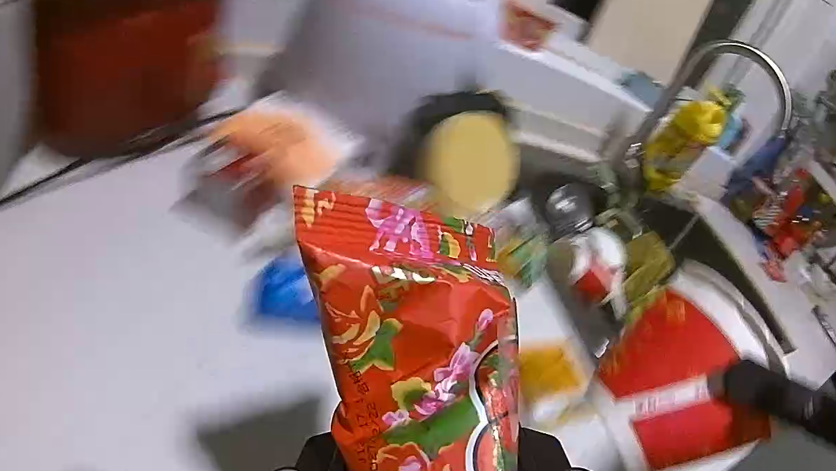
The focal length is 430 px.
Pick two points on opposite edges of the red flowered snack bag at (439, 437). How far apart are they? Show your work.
Real size ~ 3.6 cm
Endpoints: (340, 454), (519, 424)
Size in the image = sqrt((519 - 340)**2 + (454 - 424)**2) = 181 px
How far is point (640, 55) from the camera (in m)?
0.742
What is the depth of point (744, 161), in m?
0.921
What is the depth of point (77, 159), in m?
0.278
